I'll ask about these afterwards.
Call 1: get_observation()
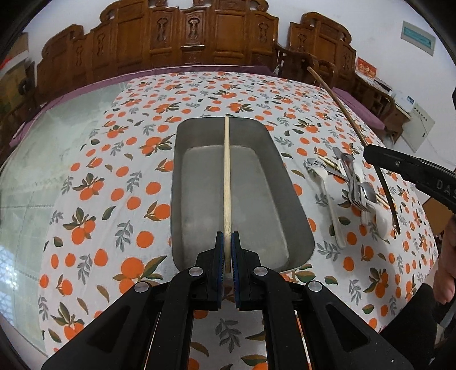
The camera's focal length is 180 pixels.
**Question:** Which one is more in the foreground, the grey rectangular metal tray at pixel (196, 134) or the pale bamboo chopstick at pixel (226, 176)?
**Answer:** The pale bamboo chopstick

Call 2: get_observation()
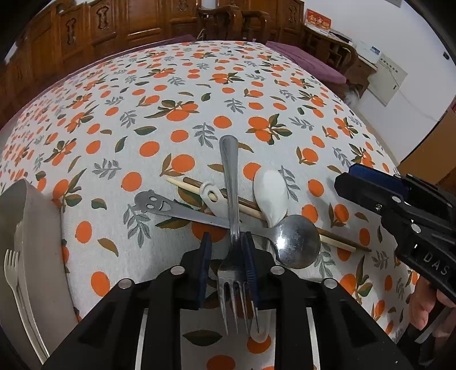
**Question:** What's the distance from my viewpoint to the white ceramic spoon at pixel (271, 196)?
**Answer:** Approximately 13.9 cm

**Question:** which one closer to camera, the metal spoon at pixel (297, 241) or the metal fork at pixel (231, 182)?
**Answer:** The metal spoon

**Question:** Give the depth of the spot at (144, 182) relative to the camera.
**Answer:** Approximately 14.6 cm

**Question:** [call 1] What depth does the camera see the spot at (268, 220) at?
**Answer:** Approximately 20.8 cm

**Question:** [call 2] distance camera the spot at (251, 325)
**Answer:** Approximately 10.3 cm

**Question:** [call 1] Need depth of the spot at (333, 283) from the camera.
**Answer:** Approximately 16.4 cm

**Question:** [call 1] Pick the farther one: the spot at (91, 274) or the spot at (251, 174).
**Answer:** The spot at (251, 174)

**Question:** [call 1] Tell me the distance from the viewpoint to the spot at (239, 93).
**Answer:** Approximately 41.8 cm

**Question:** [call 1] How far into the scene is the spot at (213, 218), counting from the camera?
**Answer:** Approximately 20.1 cm

